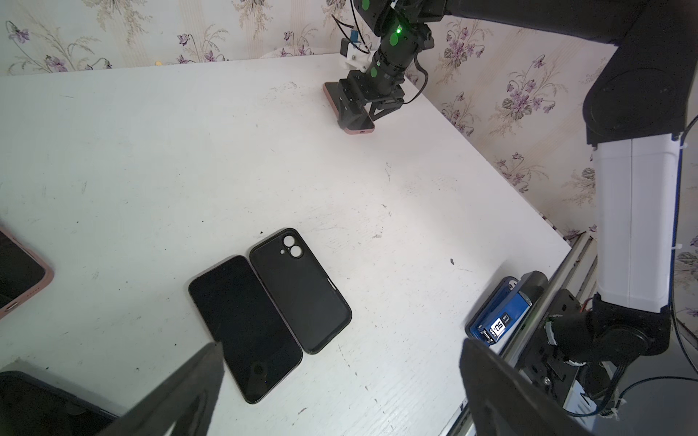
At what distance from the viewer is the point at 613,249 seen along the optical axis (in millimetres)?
275

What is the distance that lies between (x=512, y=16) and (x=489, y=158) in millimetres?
488

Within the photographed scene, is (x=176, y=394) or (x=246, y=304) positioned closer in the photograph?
(x=176, y=394)

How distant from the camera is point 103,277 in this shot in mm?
275

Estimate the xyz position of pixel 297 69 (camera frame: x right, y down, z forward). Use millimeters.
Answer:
(-113, -324, 582)

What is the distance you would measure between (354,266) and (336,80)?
0.45 metres

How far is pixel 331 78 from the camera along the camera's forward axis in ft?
1.98

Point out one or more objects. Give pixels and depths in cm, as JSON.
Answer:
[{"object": "bare black phone", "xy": [245, 328], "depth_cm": 28.6}, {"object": "white desk", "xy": [131, 151], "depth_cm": 36.1}, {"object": "empty black case", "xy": [302, 290], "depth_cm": 32.7}]

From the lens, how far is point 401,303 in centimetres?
36.2

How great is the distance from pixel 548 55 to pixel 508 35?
0.332 feet

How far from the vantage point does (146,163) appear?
35.7 cm

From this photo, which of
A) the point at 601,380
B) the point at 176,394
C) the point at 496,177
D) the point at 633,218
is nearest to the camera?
the point at 176,394

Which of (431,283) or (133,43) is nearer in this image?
(431,283)

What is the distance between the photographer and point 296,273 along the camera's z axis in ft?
1.10

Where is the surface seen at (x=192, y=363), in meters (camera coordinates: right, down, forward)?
(-0.049, 0.045, 0.079)

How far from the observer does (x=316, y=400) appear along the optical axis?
27.6 cm

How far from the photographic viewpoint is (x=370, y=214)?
42.8 cm

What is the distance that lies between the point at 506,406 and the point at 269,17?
712 millimetres
